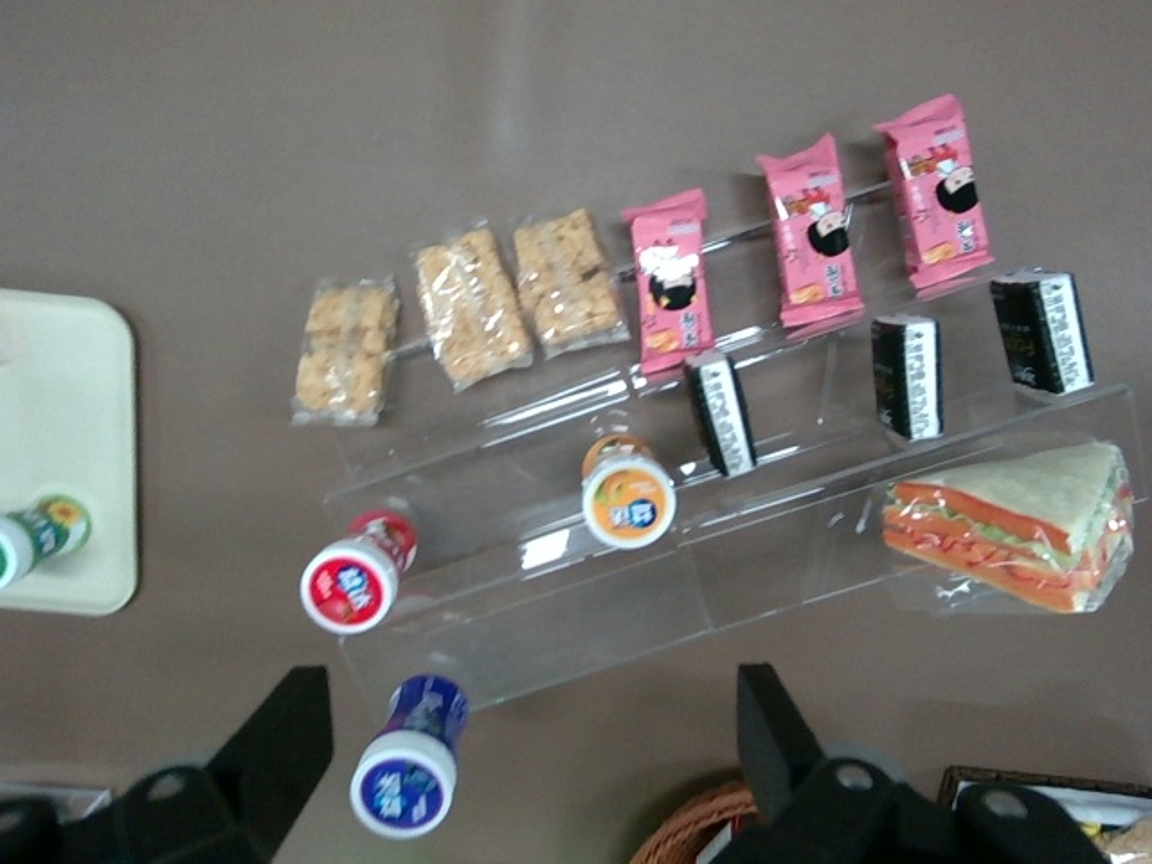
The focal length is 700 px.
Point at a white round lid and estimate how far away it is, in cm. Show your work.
Position in the image: (402, 787)
Opposite edges: (357, 769), (451, 801)
Apparent span = √((451 − 357)² + (801 − 769)²) = 99 px
Real span ≈ 5.3 cm
Distance from the camera = focal length × real span / apparent span = 700 × 5.3 / 99 = 37.5 cm
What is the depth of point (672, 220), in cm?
48.1
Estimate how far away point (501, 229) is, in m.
0.541
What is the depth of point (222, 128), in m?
0.525
